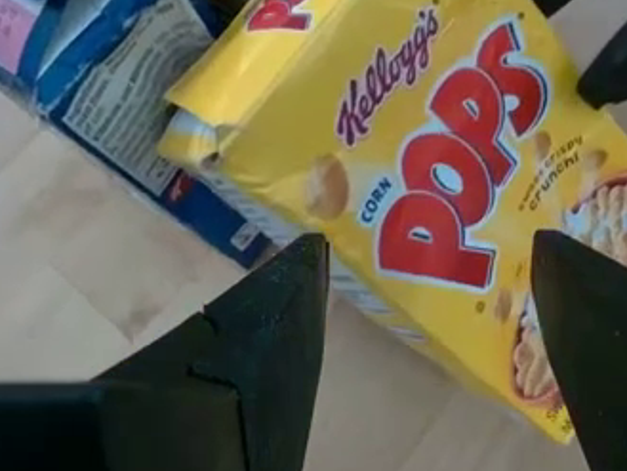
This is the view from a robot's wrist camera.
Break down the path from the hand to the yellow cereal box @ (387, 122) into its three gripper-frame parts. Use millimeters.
6mm left / 17mm up / 22mm forward.
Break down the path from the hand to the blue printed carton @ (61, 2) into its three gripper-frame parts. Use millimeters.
72mm left / 40mm up / 29mm forward.
